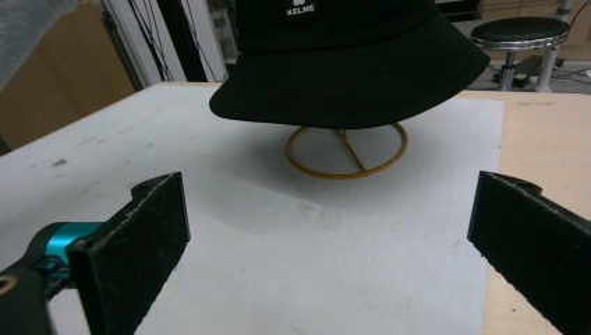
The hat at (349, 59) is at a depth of 240mm.
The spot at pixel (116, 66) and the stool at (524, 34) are 2183mm apart.
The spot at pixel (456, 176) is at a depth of 300mm.
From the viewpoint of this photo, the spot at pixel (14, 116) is 1623mm away.
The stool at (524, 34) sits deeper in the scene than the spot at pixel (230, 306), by 871mm.
